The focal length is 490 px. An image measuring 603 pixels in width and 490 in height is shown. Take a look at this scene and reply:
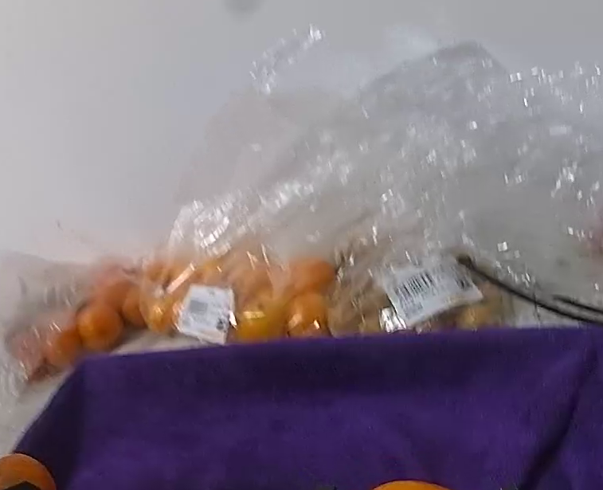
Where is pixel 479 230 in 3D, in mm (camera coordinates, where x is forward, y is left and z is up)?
(299, -111, 12)

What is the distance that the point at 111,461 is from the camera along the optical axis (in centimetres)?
25.6

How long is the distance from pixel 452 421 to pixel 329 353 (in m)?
0.07

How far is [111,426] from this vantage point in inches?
10.93

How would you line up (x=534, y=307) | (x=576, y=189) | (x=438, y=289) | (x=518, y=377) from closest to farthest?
1. (x=518, y=377)
2. (x=534, y=307)
3. (x=438, y=289)
4. (x=576, y=189)

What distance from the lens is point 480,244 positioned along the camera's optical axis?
29.2 cm

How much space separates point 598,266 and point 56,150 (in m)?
0.50

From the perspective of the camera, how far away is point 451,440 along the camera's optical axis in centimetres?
19.8

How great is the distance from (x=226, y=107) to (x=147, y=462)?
277 millimetres

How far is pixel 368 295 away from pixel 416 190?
3.34 inches

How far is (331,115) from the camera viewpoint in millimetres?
365

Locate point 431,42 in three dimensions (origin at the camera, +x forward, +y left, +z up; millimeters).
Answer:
(340, -86, 157)

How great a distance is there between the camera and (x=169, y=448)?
252 millimetres

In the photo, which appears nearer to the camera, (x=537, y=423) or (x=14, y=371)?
(x=537, y=423)

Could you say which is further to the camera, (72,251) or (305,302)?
(72,251)

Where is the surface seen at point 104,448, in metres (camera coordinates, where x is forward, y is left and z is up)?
(0.268, 0.127, -0.114)

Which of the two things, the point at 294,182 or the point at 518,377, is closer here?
the point at 518,377

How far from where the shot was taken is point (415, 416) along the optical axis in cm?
21.8

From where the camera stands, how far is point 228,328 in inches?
12.95

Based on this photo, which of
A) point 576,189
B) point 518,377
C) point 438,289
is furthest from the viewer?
point 576,189

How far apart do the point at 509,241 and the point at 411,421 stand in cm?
13.6

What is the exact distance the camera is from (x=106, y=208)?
18.63 inches

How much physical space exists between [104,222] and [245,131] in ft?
0.61
